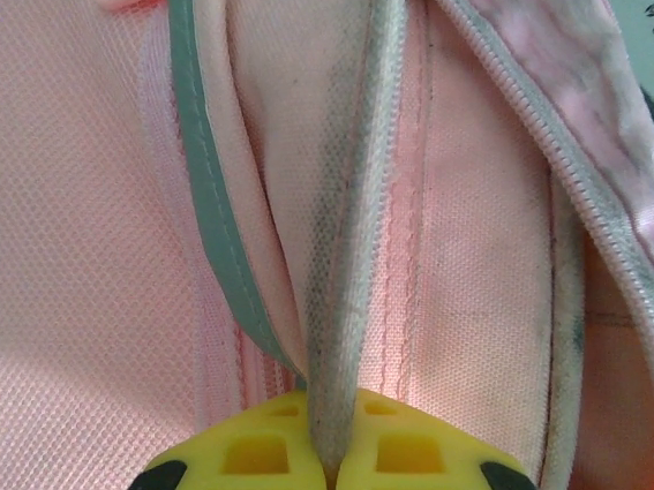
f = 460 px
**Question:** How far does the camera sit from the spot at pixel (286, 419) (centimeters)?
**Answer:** Roughly 7.7 cm.

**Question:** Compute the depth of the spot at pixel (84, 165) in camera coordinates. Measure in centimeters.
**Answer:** Roughly 11.3 cm from the viewpoint.

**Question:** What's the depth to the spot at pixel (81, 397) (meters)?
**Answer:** Estimated at 0.107 m.

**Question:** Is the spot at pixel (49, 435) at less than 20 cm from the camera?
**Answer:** yep

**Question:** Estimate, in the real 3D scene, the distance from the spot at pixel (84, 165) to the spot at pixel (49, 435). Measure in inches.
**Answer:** I'd say 2.6 in.

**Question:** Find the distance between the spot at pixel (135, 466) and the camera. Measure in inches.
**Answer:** Maybe 4.2 in.

